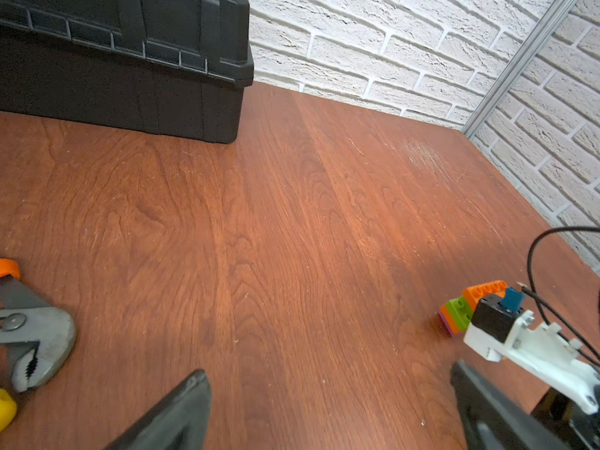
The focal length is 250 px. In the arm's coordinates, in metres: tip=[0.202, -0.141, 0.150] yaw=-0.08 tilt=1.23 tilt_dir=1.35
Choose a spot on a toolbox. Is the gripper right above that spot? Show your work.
Toolbox: pixel (115, 65)
Going straight down, the gripper lands at: (266, 427)
Offset right in the picture ≈ -0.225 m
Offset up in the picture ≈ 0.284 m
Picture right, in the arm's axes = (cos(yaw), sin(yaw)) = (cos(-0.08), sin(-0.08)) = (0.997, -0.080)
Picture up, in the arm's axes = (-sin(yaw), cos(yaw)) = (0.080, 0.997)
Move = offset right × picture right + offset up × picture up = -0.225 × (0.997, -0.080) + 0.284 × (0.080, 0.997) = (-0.202, 0.301) m
Goal = tip + move = (0.202, -0.141) + (-0.202, 0.301) = (0.000, 0.160) m
Distance to move = √((-0.202)² + 0.301²) = 0.362 m
Lined up (within 0.02 m)? 0.362 ≥ 0.02, so no
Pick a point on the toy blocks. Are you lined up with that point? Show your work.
Toy blocks: pixel (461, 310)
Going straight down, the gripper lands at: (266, 427)
Offset right in the picture ≈ 0.199 m
Offset up in the picture ≈ 0.105 m
Picture right, in the arm's axes = (cos(yaw), sin(yaw)) = (cos(-0.08), sin(-0.08)) = (0.997, -0.080)
Picture up, in the arm's axes = (-sin(yaw), cos(yaw)) = (0.080, 0.997)
Move = offset right × picture right + offset up × picture up = 0.199 × (0.997, -0.080) + 0.105 × (0.080, 0.997) = (0.207, 0.089) m
Goal = tip + move = (0.202, -0.141) + (0.207, 0.089) = (0.409, -0.052) m
Distance to move = √(0.207² + 0.089²) = 0.225 m
Lined up (within 0.02 m)? 0.225 ≥ 0.02, so no
